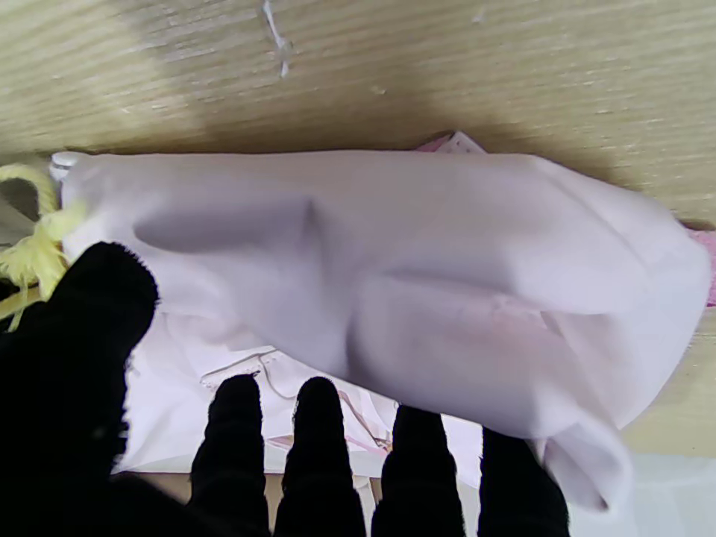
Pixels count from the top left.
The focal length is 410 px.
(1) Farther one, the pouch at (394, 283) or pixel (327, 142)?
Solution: Pixel (327, 142).
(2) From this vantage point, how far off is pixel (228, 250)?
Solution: About 122 mm.
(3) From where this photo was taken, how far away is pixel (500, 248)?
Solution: About 108 mm.
